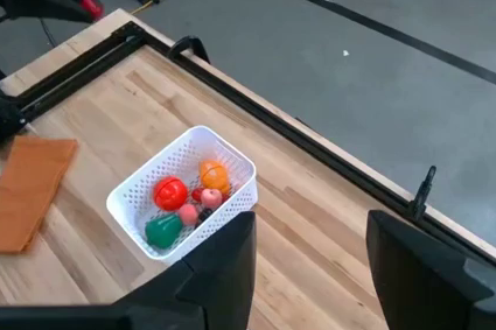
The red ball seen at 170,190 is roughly 5.1 centimeters across.
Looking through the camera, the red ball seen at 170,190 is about 59.7 centimeters away.
